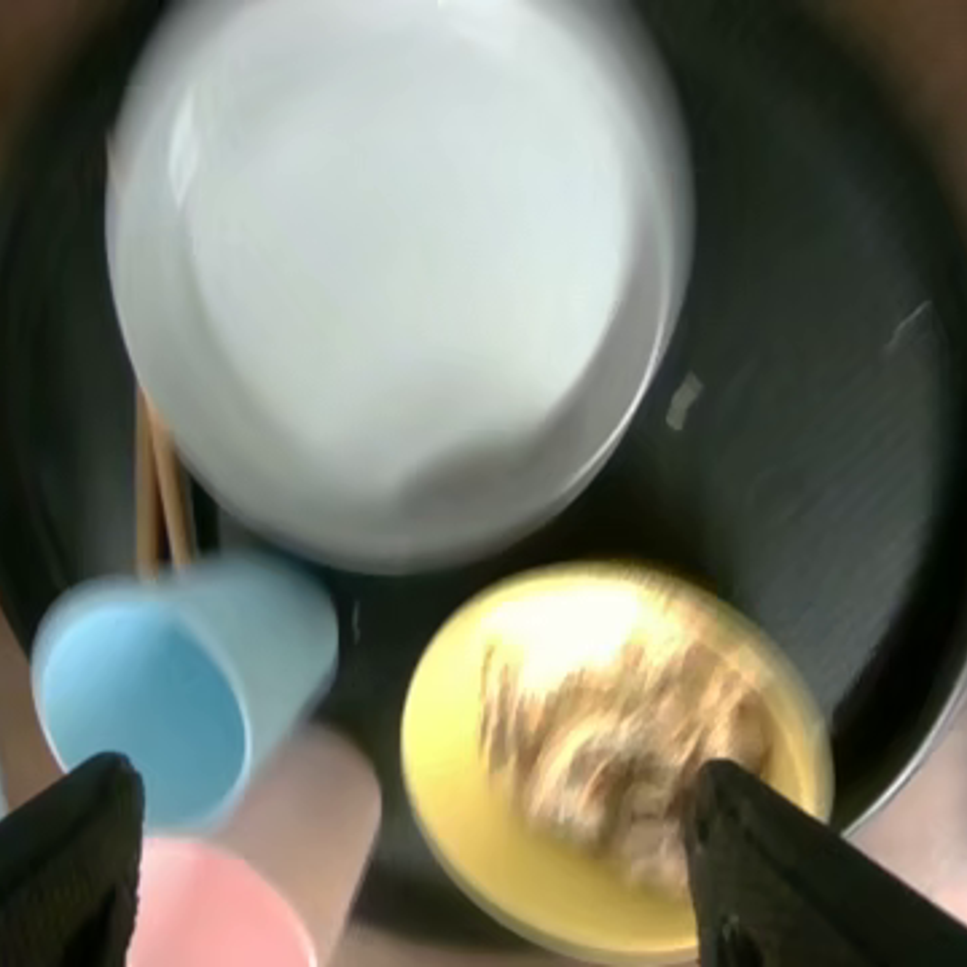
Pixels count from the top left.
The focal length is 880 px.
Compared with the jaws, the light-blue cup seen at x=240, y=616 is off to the left.
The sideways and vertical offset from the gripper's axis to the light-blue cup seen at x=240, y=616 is 5.3 centimeters left and 7.9 centimeters down.
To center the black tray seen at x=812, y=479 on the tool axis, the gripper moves 11.7 centimeters right and 3.4 centimeters down.
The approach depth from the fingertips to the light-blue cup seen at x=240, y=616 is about 15.6 centimeters.
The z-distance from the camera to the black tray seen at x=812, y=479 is 25.4 centimeters.
